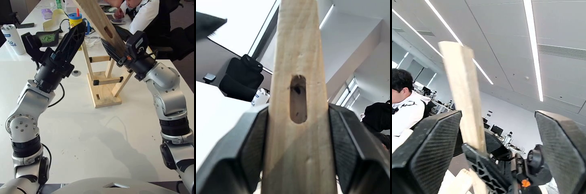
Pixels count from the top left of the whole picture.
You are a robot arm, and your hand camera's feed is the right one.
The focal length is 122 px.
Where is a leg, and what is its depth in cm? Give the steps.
Position in the image: (462, 100)
Edges: (454, 42), (481, 151)
Size in the image = sqrt((481 - 454)^2 + (151 - 42)^2) = 112 px
Physical size: about 12.3 cm
Distance = focal length * physical size / size in the image = 122 * 12.3 / 112 = 13.4 cm
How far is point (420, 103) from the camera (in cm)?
97.0
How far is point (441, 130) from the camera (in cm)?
6.8
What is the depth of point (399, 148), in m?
0.053
